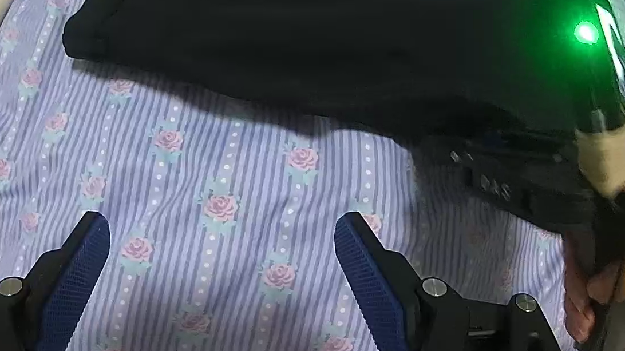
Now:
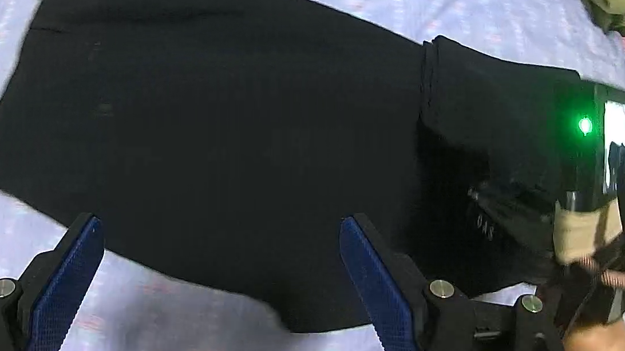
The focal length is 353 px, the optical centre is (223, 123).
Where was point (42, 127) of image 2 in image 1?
[159, 3]
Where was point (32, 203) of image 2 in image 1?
[152, 70]
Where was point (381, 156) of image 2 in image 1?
[474, 39]
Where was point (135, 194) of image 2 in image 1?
[275, 52]
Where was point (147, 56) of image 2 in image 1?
out of view
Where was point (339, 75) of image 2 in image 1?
out of view
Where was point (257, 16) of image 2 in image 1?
out of view
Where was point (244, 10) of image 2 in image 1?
out of view
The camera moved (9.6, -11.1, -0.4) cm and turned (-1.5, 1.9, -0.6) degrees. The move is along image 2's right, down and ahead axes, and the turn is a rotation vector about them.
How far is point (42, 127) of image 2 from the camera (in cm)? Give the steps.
Match in image 1: (159, 3)
Lens distortion: too large to triangulate
Depth ≈ 27.6 cm
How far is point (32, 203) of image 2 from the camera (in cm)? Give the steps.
Match in image 1: (152, 70)
Lens distortion: too large to triangulate
Depth ≈ 25.3 cm
